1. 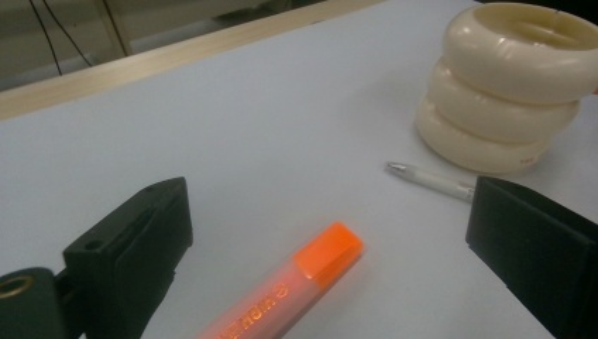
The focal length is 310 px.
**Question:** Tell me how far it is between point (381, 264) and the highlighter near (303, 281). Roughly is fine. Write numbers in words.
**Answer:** five centimetres

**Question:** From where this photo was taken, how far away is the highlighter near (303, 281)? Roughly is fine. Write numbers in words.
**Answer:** sixteen centimetres

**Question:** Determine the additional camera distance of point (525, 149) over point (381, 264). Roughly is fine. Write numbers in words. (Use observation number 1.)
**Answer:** three centimetres

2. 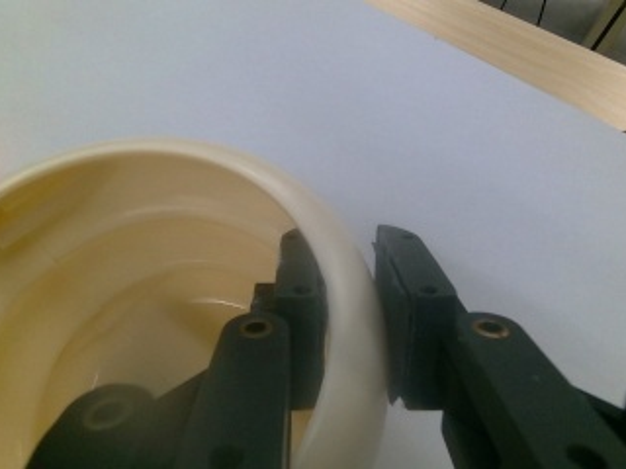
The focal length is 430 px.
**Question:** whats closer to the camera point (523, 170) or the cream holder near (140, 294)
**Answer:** the cream holder near (140, 294)

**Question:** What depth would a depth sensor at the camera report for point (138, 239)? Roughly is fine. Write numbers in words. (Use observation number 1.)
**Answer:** seven centimetres

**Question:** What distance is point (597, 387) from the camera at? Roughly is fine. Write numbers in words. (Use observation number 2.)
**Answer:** seventeen centimetres

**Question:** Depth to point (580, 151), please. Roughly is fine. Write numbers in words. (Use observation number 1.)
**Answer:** twenty-six centimetres

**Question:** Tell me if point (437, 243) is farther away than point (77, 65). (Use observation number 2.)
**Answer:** no

